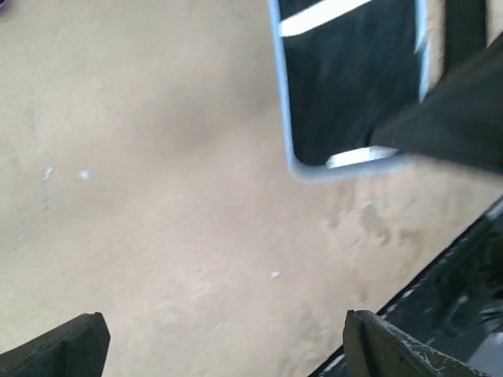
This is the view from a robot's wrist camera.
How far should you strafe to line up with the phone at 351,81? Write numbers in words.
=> Right: six centimetres
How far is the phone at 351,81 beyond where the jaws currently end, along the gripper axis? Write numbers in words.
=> Fourteen centimetres
